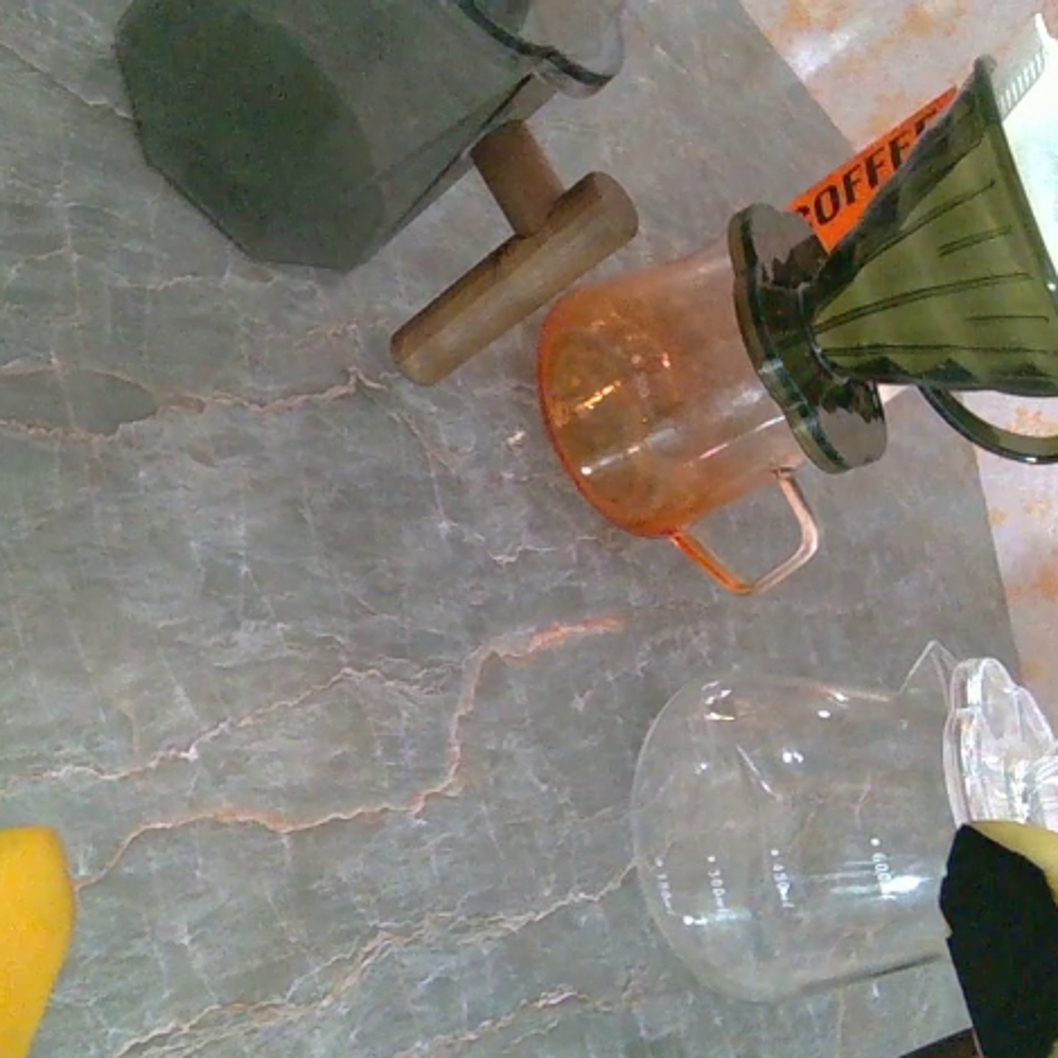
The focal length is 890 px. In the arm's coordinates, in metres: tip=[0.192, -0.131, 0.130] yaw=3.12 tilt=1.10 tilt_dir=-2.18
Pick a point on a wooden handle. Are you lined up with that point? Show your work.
Wooden handle: pixel (589, 224)
Where the gripper would land, going straight down: (50, 888)
Offset right in the image ≈ 0.068 m
Offset up in the image ≈ 0.150 m
Image right, in the arm's axes = (cos(yaw), sin(yaw)) = (cos(3.12), sin(3.12)) = (-1.000, 0.022)
Image up, in the arm's axes = (-sin(yaw), cos(yaw)) = (-0.022, -1.000)
Move = offset right × image right + offset up × image up = 0.068 × (-1.000, 0.022) + 0.150 × (-0.022, -1.000) = (-0.071, -0.149) m
Goal = tip + move = (0.192, -0.131) + (-0.071, -0.149) = (0.121, -0.280) m
Length of the move = √((-0.071)² + (-0.149)²) = 0.165 m
Lined up (within 0.02 m)? 0.165 ≥ 0.02, so no
